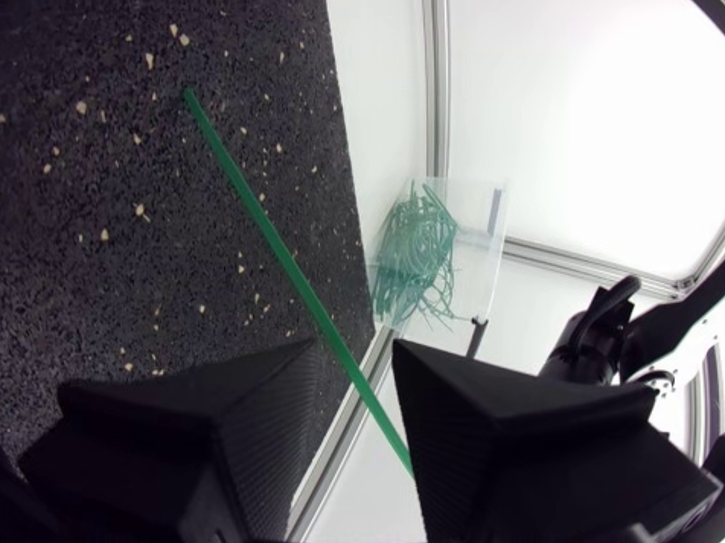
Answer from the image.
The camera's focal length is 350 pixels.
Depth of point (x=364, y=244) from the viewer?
0.463 m
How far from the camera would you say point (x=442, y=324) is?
0.501 m
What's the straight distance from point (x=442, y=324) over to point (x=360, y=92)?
0.340 m
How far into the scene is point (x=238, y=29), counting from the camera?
0.149 m
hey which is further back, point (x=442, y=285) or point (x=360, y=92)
point (x=442, y=285)
